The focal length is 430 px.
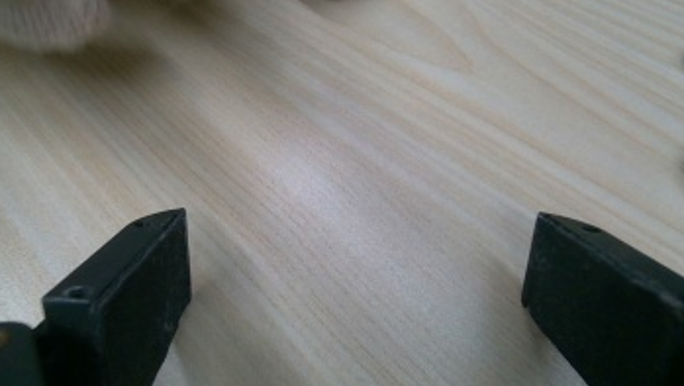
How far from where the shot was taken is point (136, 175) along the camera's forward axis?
115 millimetres

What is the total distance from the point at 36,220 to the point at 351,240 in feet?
0.27

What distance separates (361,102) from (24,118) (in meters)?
0.10

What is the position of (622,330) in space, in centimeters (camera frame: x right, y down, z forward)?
(4.3, 2.1, 6.8)

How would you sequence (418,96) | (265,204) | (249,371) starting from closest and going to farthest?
(249,371), (265,204), (418,96)

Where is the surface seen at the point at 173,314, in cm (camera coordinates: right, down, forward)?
(-3.5, 2.5, 8.5)

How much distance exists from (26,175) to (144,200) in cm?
3.6

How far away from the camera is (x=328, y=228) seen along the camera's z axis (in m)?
0.11

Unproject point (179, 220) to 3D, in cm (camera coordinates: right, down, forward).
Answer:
(-3.2, 0.5, 8.1)

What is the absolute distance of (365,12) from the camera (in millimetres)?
155

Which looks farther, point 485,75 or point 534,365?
point 485,75

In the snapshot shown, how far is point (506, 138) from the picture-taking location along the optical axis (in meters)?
0.13

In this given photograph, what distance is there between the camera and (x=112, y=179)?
11.4 centimetres

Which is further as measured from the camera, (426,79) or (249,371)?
(426,79)

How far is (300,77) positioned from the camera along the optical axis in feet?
0.45

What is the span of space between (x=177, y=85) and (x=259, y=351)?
0.285 ft

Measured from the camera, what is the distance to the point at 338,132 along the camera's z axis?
0.13 m

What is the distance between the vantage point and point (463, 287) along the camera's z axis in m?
0.10

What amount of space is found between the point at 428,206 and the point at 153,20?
0.378 ft

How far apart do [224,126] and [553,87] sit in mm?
104

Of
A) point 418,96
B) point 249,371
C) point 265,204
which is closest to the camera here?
point 249,371

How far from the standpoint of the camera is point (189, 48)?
0.14 m
